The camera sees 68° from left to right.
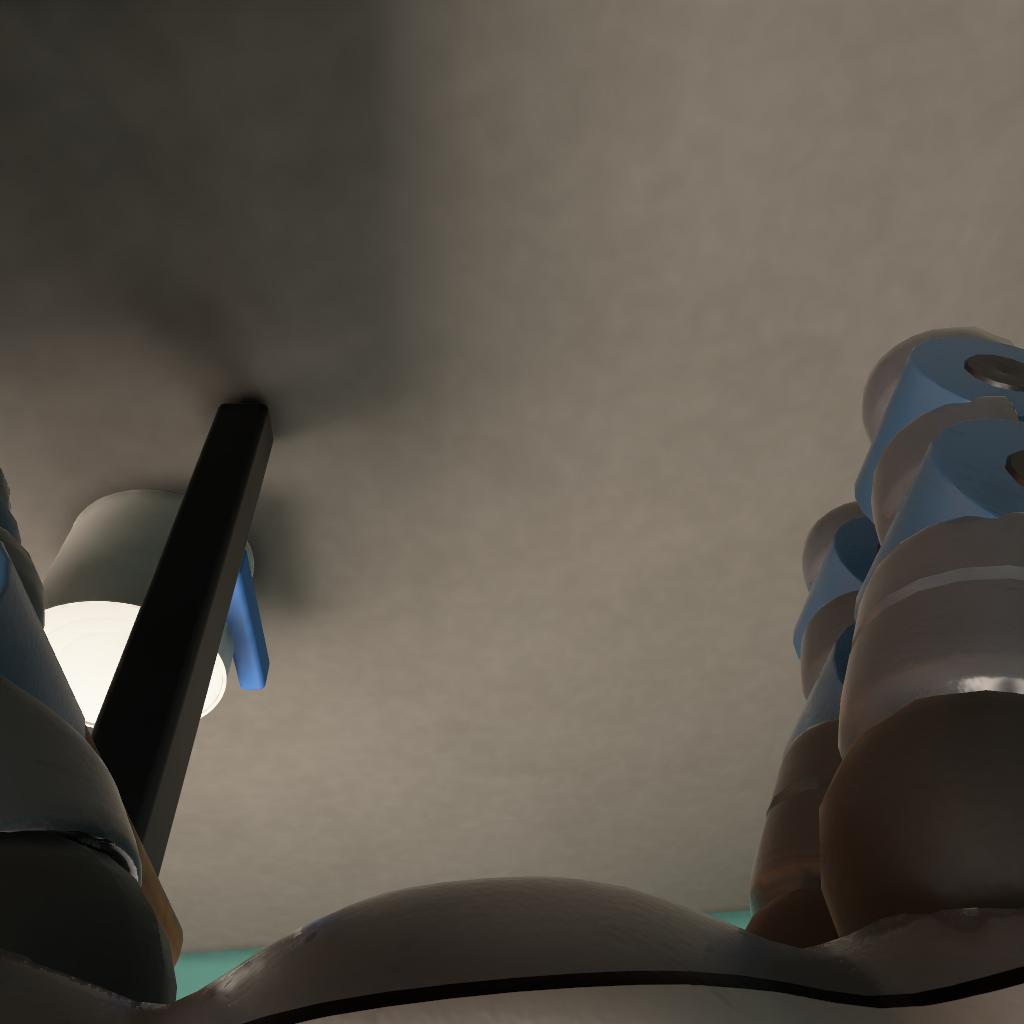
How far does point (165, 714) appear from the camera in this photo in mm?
665

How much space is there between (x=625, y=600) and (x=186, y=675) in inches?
34.58

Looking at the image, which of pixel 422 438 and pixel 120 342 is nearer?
pixel 120 342

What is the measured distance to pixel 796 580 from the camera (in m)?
1.428

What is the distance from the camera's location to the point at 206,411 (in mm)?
1085

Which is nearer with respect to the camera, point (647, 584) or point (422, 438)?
point (422, 438)

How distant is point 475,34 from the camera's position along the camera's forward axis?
830mm

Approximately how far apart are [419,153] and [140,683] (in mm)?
658

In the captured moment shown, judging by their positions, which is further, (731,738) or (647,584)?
(731,738)

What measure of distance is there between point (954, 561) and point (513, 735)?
1.654 meters

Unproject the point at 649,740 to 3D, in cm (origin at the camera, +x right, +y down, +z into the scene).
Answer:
(31.0, 51.5, 171.0)

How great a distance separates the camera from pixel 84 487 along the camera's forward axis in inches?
45.06

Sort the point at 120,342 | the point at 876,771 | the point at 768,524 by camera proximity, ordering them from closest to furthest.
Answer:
the point at 876,771
the point at 120,342
the point at 768,524

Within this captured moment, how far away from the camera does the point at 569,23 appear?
832 mm

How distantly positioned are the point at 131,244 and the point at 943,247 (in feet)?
3.491

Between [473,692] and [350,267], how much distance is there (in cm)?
89.5

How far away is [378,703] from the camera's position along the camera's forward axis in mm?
1534

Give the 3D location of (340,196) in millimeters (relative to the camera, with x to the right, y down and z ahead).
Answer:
(-208, -383, 921)

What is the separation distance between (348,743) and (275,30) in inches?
50.64

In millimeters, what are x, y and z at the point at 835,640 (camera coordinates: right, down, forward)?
(44, 18, 103)

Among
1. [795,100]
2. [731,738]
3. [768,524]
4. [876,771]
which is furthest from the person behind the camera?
[731,738]

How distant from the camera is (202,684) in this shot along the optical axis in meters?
0.744

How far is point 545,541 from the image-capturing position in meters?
1.304
